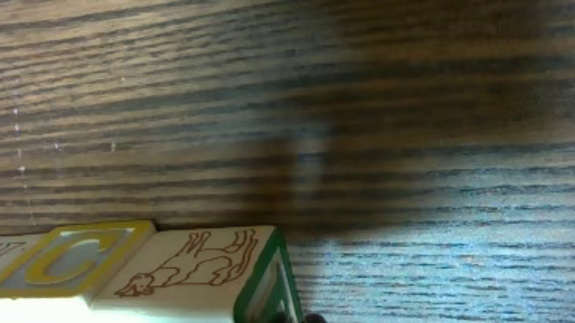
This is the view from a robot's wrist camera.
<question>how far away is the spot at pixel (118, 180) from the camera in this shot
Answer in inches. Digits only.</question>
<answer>4.7</answer>
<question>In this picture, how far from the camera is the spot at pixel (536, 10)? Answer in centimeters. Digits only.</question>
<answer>8.2</answer>
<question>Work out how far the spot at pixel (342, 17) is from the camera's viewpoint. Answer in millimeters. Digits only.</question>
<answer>91</answer>
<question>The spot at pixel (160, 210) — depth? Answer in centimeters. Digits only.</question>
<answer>11.9</answer>
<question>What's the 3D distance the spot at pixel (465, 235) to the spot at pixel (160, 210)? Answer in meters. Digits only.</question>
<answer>0.068</answer>
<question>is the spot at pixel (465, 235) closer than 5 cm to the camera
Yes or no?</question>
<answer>no</answer>
